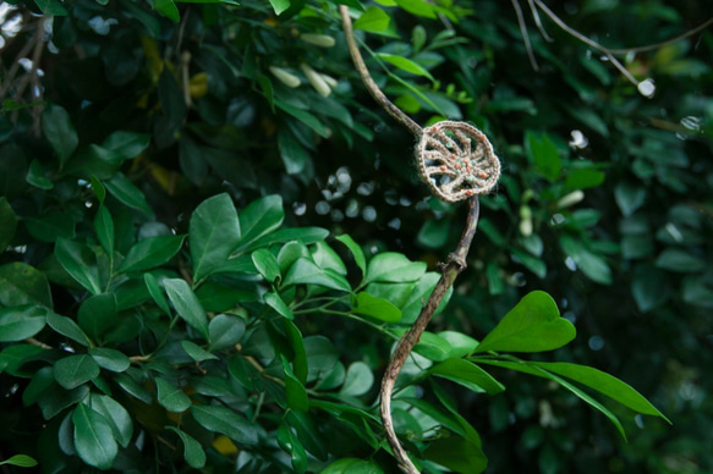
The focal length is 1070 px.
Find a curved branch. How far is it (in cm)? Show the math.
Pixel: (371, 81)
Opposite edges: (339, 6), (415, 136)
Size in pixels = √((415 − 339)² + (136 − 6)²) = 151 px
Actual size ≈ 7.2 cm
Distance = focal length × actual size / size in pixels = 1070 × 7.2 / 151 = 51.0 cm
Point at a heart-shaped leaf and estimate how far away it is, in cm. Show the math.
Pixel: (530, 328)
Opposite edges: (476, 348), (565, 319)
Size in pixels = √((565 − 476)² + (348 − 319)²) = 94 px
Actual size ≈ 4.3 cm
Distance = focal length × actual size / size in pixels = 1070 × 4.3 / 94 = 48.9 cm
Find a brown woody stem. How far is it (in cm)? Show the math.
Pixel: (445, 269)
Opposite edges: (343, 5), (416, 470)
Size in pixels = √((416 − 343)² + (470 − 5)²) = 471 px
Actual size ≈ 20.9 cm
Distance = focal length × actual size / size in pixels = 1070 × 20.9 / 471 = 47.5 cm
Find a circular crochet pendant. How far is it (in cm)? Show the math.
Pixel: (456, 160)
Opposite edges: (422, 133), (492, 187)
Size in pixels = √((492 − 422)² + (187 − 133)²) = 88 px
Actual size ≈ 4.0 cm
Distance = focal length × actual size / size in pixels = 1070 × 4.0 / 88 = 48.6 cm
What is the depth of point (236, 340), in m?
0.51
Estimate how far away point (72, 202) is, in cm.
58.3
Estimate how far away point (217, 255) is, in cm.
52.6
